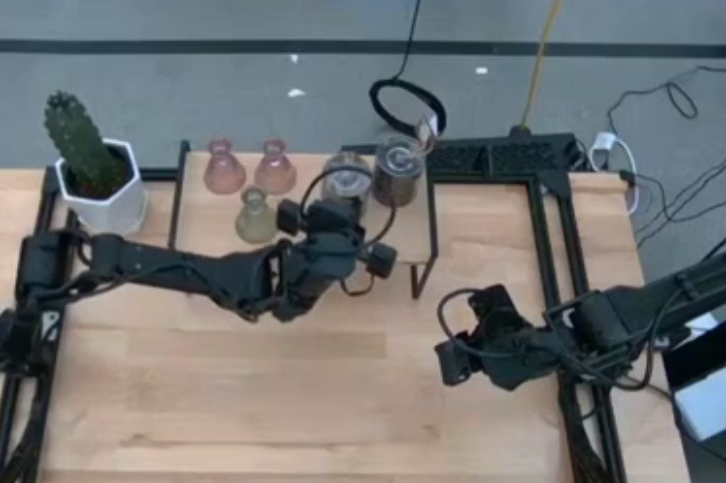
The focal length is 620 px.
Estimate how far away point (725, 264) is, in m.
0.691
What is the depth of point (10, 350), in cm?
89.4
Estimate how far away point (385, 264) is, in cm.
83.8
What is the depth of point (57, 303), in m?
0.720
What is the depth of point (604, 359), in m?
0.689
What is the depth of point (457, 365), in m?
0.767
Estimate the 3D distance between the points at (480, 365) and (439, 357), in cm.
7.6
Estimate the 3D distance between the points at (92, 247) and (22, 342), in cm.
27.9
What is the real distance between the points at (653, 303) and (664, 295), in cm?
1.7
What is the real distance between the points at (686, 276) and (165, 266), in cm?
59.5
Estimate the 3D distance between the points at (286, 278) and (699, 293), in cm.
47.0
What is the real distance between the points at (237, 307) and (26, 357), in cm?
36.4
